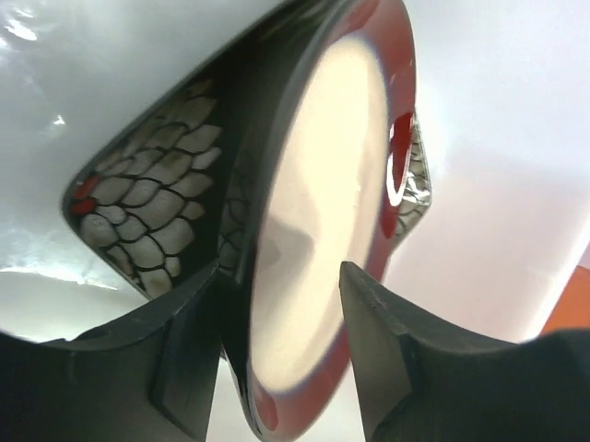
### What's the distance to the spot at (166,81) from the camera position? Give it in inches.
6.0 in

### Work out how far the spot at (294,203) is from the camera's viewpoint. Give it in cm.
16.2 cm

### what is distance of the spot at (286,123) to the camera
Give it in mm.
115 mm

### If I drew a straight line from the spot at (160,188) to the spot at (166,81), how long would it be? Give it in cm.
4.9 cm

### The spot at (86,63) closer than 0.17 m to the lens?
Yes

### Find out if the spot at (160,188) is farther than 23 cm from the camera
No

